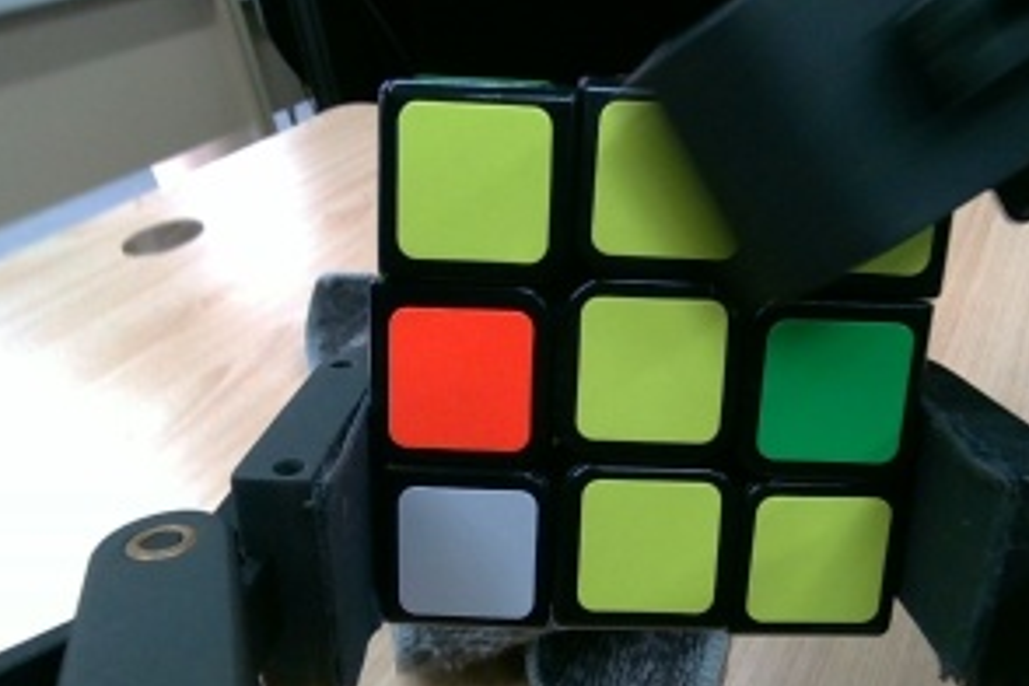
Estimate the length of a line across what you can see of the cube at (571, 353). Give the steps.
Real size ≈ 5.9 cm
Edge pixels: (371, 348), (923, 364)
Size in the image = sqrt((923 - 371)^2 + (364 - 348)^2) = 552 px
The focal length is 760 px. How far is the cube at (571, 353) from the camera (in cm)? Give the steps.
Distance from the camera = focal length * real size / size in the image = 760 * 5.9 / 552 = 8.1 cm
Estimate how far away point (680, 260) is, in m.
0.078
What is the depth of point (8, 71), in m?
1.376
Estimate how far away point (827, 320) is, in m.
0.079
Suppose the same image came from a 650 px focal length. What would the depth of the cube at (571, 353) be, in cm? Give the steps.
Distance from the camera = focal length * real size / size in the image = 650 * 5.9 / 552 = 6.9 cm
